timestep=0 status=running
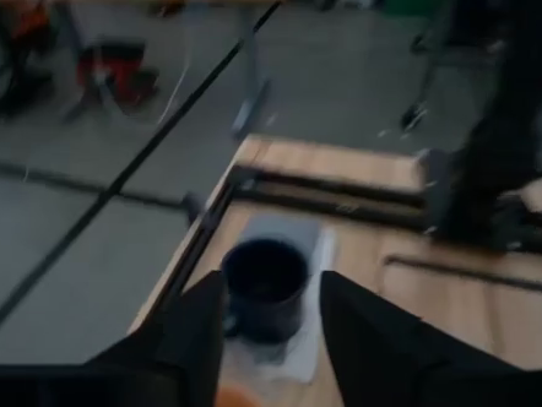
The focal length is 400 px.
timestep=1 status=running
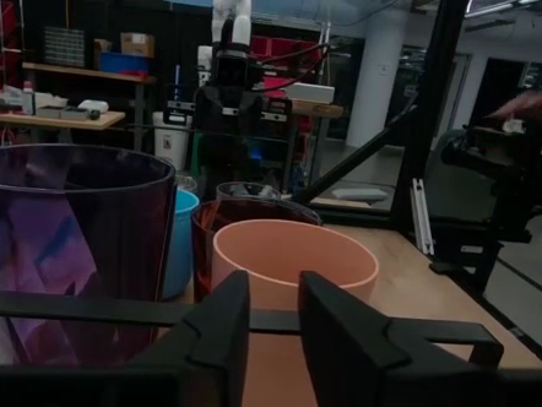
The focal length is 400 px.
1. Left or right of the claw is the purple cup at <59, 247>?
Left.
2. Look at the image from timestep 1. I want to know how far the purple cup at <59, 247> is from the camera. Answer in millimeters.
About 150 millimeters.
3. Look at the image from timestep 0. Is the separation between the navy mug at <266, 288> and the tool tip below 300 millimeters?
No.
